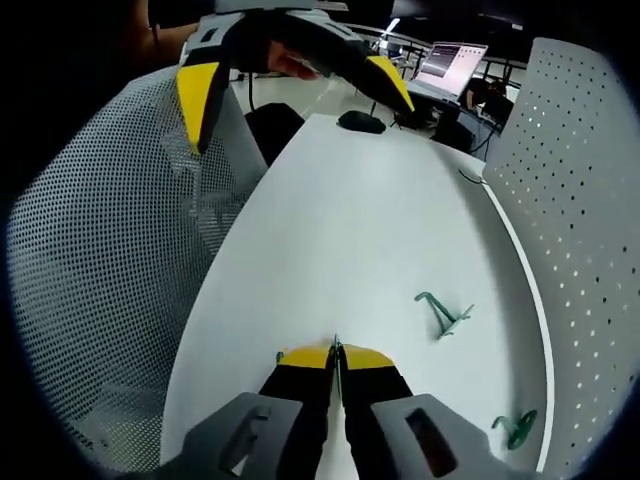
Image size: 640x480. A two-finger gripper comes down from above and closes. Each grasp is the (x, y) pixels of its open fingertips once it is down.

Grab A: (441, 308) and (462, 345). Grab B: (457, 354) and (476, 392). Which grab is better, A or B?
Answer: A

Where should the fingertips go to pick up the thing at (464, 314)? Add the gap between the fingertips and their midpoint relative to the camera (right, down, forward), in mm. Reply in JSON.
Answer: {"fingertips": [[443, 311], [462, 340]], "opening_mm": 32, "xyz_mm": [100, 67, 146]}

